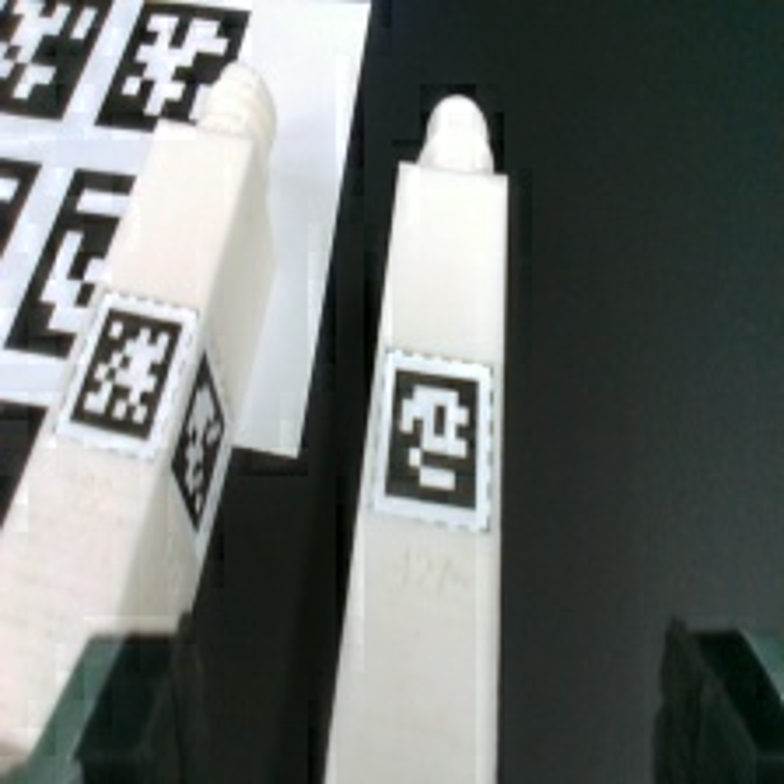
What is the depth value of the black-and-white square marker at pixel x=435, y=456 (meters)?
Roughly 0.122 m
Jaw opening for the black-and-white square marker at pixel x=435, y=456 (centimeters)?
Roughly 2.5 cm
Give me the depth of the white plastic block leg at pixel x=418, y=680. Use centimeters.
Roughly 10.4 cm
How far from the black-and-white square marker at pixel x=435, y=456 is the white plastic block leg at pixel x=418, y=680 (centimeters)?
Roughly 2.9 cm
